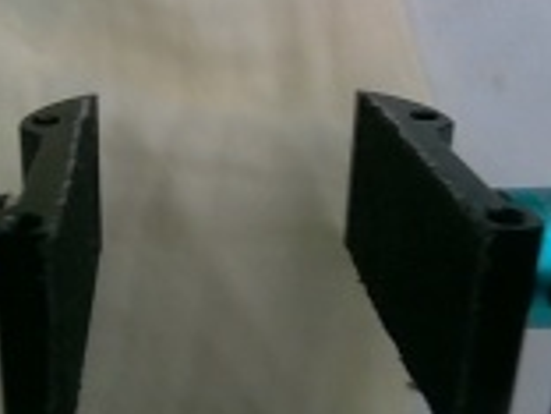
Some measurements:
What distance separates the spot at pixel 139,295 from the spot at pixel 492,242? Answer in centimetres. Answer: 5.5 centimetres
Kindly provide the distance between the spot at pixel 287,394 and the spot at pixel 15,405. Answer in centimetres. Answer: 4.5 centimetres
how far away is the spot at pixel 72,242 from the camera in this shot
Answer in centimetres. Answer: 7.9 centimetres
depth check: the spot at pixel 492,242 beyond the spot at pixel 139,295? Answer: No
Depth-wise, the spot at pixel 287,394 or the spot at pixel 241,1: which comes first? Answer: The spot at pixel 287,394
